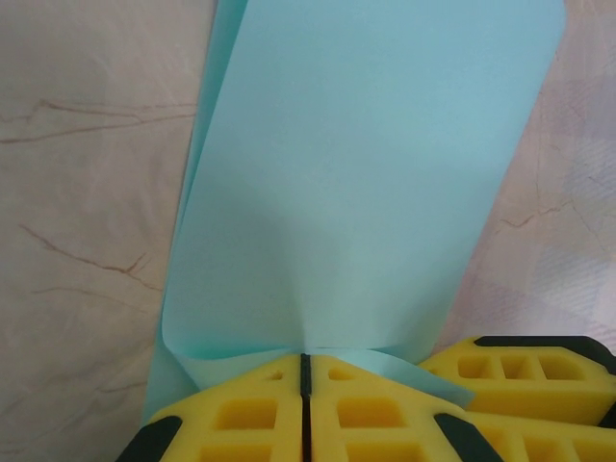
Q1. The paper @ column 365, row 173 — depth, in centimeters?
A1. 8.9 cm

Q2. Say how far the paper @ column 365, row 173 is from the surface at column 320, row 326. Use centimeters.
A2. 3.9 cm

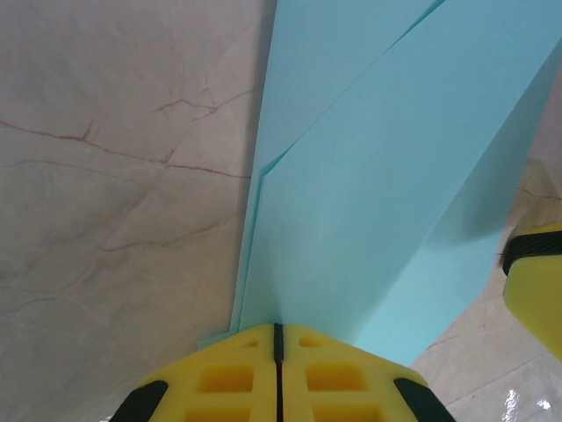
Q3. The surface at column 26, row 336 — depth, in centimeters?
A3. 6.9 cm

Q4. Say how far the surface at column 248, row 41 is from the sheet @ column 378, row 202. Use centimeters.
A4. 5.0 cm

